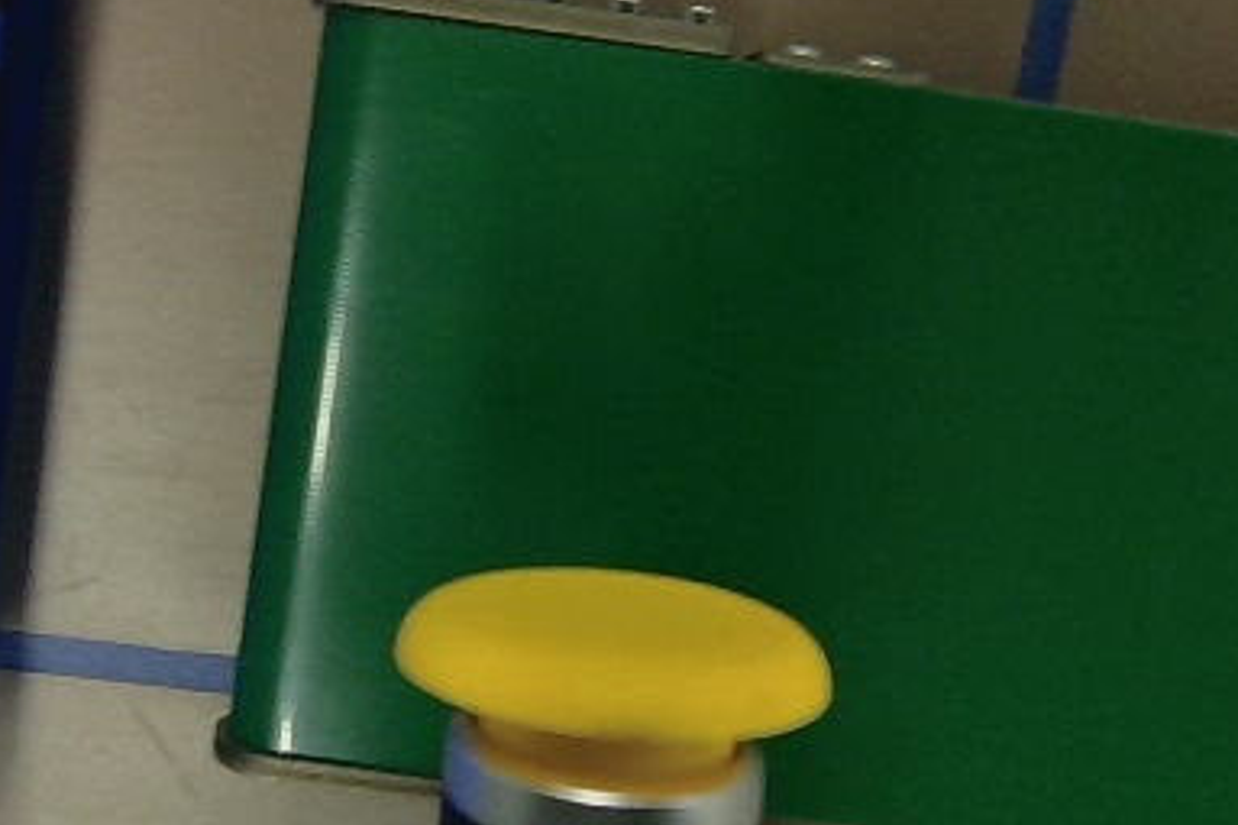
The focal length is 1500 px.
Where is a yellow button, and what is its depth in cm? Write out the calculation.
Location: (635, 658)
Edges: (400, 634), (827, 680)
Apparent size = √((827 − 400)² + (680 − 634)²) = 429 px
Real size ≈ 4.4 cm
Depth = focal length × real size / apparent size = 1500 × 4.4 / 429 = 15.4 cm
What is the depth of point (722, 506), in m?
0.30
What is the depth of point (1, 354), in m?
0.37
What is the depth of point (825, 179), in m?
0.29
